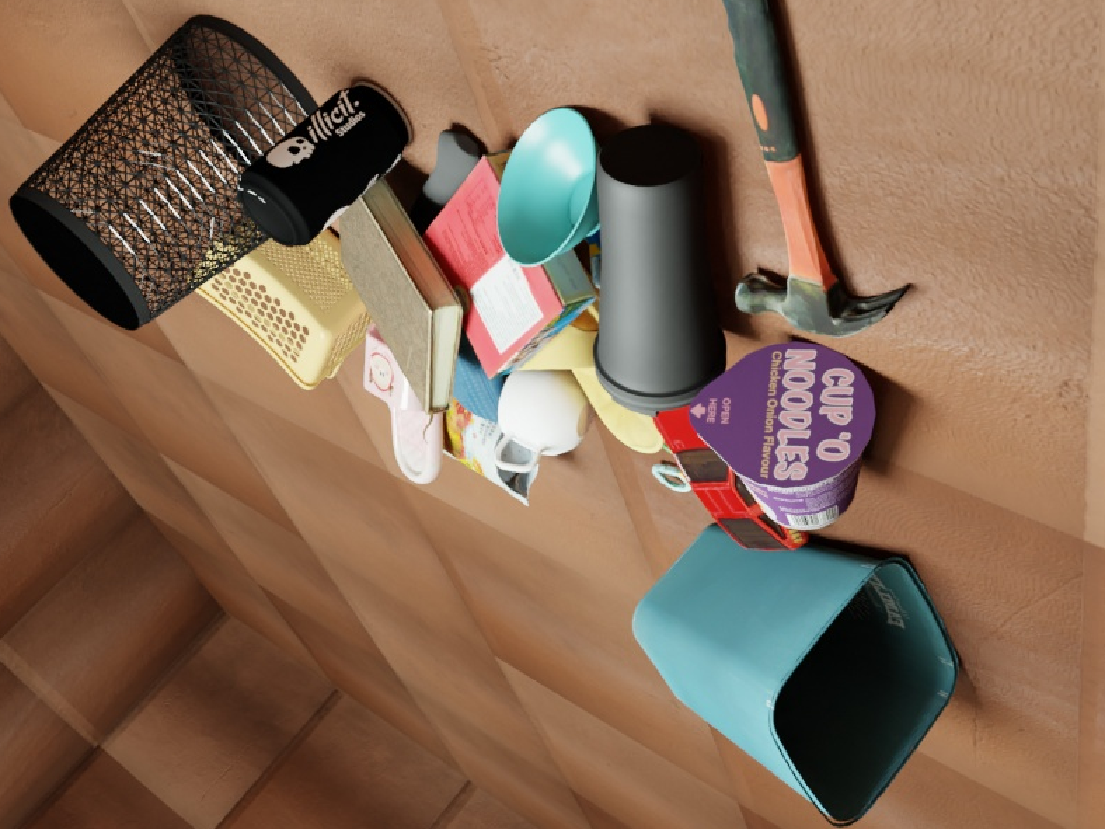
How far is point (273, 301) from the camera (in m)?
1.353
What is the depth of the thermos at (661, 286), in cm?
95.3
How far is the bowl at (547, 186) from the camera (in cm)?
97.2
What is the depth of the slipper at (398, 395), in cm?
136.2
